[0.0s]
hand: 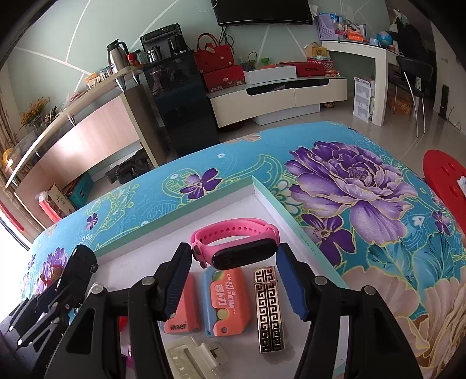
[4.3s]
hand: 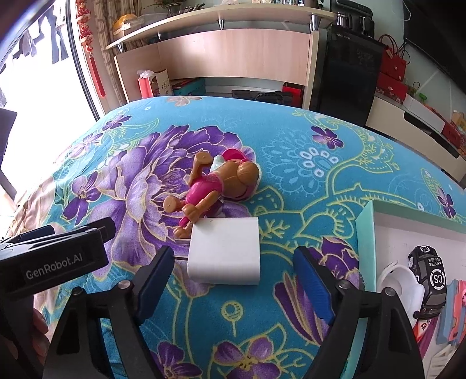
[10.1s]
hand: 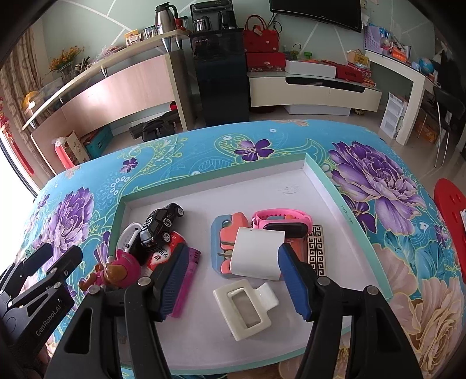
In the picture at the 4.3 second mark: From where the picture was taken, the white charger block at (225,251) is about 3.9 in away.
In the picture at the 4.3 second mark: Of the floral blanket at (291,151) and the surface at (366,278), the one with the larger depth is the floral blanket at (291,151).
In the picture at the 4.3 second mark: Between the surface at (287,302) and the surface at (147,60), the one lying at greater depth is the surface at (147,60).
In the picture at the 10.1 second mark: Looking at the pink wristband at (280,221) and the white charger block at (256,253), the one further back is the pink wristband.
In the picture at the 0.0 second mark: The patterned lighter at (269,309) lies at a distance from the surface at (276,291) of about 0.7 in.
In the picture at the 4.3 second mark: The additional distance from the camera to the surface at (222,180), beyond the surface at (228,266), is 1.2 in.
